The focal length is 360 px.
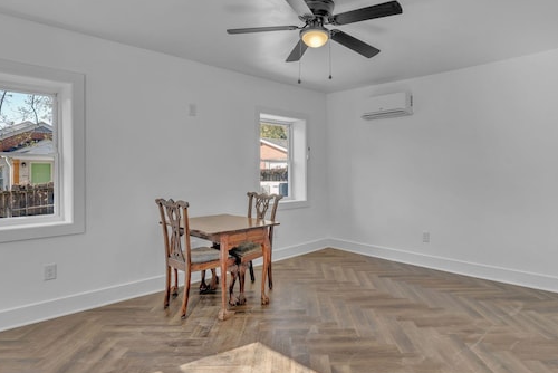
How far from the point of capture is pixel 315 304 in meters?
3.22

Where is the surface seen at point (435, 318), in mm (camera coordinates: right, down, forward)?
(1265, 1062, 2827)

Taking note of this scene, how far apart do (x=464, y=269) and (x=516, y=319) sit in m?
1.27

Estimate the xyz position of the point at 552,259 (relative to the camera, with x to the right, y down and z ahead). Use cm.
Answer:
(271, 72, 337)

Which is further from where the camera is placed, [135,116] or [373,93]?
[373,93]

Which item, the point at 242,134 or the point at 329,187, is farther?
the point at 329,187

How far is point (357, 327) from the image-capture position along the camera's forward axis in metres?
2.72

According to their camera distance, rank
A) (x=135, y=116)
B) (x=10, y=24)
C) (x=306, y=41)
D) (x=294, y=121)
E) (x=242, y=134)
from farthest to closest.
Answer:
(x=294, y=121)
(x=242, y=134)
(x=135, y=116)
(x=10, y=24)
(x=306, y=41)

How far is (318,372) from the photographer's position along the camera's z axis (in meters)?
2.16

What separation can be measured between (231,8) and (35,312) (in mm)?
2788

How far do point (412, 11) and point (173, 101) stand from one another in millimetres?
2428

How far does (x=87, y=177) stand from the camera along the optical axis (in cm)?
328

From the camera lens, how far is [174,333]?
2730 millimetres

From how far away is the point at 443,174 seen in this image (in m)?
4.17

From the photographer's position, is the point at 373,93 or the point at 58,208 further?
the point at 373,93

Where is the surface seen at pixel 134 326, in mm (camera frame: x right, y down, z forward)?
(-1093, 1067, 2871)

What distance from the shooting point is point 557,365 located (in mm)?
2088

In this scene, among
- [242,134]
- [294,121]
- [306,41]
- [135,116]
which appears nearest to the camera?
[306,41]

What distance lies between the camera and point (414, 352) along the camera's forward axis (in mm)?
2328

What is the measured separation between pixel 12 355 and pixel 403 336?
260 centimetres

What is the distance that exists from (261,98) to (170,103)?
4.06 feet

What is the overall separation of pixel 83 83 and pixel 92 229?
4.16 feet

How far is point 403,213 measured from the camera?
457cm
